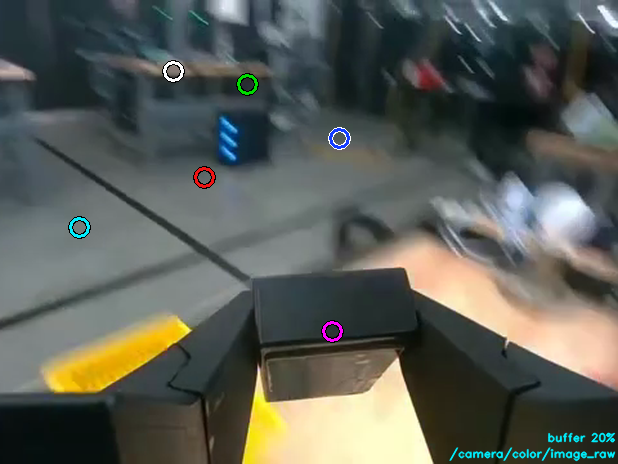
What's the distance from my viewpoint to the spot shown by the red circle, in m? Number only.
3.71
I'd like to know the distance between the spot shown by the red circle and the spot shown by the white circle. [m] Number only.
0.93
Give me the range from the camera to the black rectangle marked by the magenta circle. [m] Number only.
0.09
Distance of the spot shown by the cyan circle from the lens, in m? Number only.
2.65
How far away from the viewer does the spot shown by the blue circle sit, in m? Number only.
5.43
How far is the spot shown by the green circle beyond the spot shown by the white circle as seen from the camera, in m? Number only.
0.58
